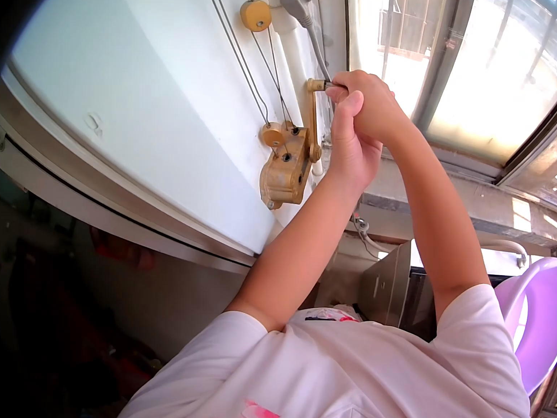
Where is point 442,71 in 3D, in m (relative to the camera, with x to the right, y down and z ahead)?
(0.298, -0.267, 0.271)

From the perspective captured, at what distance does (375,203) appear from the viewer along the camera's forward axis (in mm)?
574

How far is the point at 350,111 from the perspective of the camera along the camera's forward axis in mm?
204

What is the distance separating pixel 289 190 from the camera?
28.0 cm

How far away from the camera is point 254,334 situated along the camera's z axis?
225 millimetres

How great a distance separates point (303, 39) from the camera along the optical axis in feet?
0.998

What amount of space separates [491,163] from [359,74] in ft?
1.761

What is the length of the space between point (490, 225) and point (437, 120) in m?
0.381

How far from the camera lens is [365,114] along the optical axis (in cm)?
20.4

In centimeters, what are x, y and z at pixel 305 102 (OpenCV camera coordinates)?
(3.4, -15.0, 28.5)

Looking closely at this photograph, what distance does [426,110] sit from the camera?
0.375m

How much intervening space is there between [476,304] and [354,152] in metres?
0.226

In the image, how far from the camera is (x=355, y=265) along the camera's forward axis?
4.239 feet

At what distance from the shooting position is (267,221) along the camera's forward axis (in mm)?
296

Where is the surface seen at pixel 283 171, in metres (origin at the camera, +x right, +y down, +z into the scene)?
(0.006, -0.047, 0.277)

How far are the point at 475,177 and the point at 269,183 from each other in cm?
62.0
